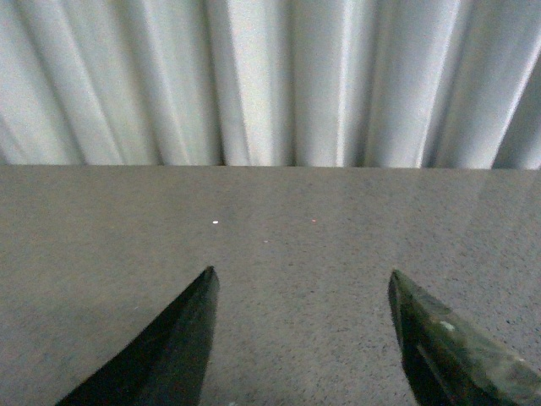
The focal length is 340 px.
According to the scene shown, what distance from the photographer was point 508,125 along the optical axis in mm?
526

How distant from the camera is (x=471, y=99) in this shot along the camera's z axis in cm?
51.6

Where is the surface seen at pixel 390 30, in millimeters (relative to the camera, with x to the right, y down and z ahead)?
(173, -254, 478)

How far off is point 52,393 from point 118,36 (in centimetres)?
46.9

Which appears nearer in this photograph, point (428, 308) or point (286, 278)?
point (428, 308)

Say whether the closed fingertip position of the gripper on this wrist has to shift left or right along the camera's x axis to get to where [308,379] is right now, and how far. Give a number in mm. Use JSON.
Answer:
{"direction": "right", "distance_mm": 24}

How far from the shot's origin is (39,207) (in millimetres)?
532

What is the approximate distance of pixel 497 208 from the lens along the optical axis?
508 millimetres

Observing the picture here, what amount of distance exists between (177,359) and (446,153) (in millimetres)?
633

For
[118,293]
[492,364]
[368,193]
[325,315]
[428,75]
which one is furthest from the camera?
[368,193]

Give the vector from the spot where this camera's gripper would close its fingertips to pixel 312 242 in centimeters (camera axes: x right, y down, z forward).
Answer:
(4.7, 2.4, 34.6)

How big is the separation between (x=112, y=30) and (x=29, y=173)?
324 mm

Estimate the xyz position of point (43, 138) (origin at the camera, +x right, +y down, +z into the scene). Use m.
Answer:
(-0.410, -0.126, 0.605)

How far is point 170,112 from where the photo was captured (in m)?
0.549

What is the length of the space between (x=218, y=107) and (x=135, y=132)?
0.157 meters

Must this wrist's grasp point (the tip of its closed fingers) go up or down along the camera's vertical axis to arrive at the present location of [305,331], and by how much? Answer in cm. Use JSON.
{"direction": "down", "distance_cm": 10.0}

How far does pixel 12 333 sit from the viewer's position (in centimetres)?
33.5

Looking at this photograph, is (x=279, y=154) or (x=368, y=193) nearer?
(x=368, y=193)

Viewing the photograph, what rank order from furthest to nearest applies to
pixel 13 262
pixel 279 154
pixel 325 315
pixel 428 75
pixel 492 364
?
1. pixel 279 154
2. pixel 428 75
3. pixel 13 262
4. pixel 325 315
5. pixel 492 364

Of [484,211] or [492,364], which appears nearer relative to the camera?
[492,364]

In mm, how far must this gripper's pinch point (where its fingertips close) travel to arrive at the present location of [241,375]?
233

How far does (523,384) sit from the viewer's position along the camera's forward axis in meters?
0.058

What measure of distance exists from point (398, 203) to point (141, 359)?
1.683 feet

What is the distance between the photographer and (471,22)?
467 mm

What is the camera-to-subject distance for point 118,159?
0.626 metres

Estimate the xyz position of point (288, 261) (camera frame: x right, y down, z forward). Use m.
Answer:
(0.023, 0.066, 0.418)

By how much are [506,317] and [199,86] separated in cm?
51.3
